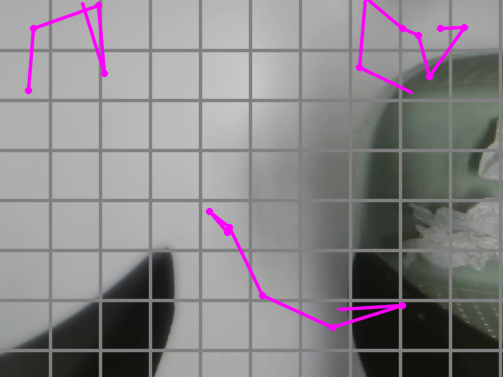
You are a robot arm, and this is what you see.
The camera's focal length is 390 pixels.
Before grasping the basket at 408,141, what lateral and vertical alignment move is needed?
9.3 centimeters right and 0.7 centimeters up, roughly.

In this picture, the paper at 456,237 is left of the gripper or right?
right

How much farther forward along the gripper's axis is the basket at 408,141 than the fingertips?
Approximately 12.8 centimeters.

